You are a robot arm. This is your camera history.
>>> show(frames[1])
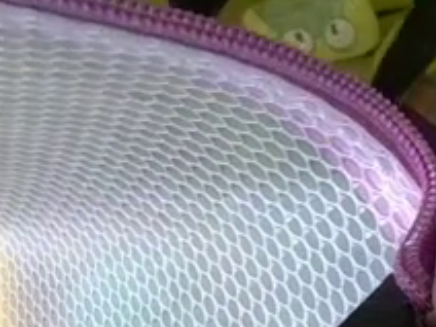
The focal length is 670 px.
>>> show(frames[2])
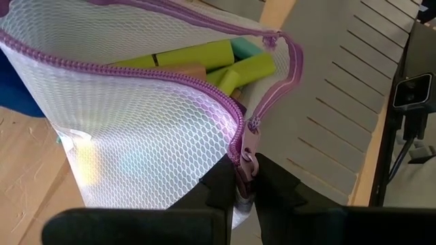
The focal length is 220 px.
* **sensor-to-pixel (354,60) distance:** 0.329 meters.
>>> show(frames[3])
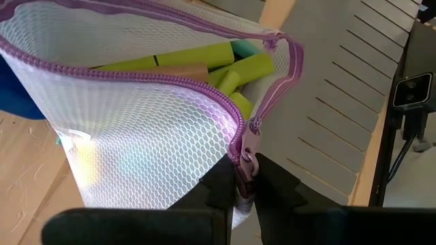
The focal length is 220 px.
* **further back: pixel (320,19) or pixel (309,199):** Pixel (320,19).
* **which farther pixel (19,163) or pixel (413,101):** Pixel (413,101).
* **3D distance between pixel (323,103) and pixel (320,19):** 0.132 meters.
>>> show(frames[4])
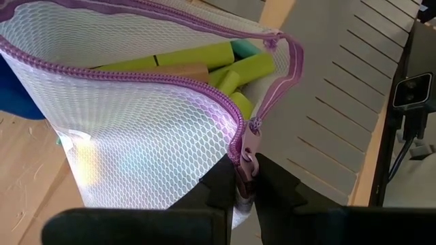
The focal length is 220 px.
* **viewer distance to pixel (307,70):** 0.309 meters.
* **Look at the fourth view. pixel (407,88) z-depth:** 0.309 meters.
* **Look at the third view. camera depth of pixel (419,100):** 0.286 meters.
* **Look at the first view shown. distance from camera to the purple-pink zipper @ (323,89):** 0.109 meters.
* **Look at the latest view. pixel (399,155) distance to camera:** 0.301 meters.
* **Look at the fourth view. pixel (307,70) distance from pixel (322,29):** 0.075 meters.
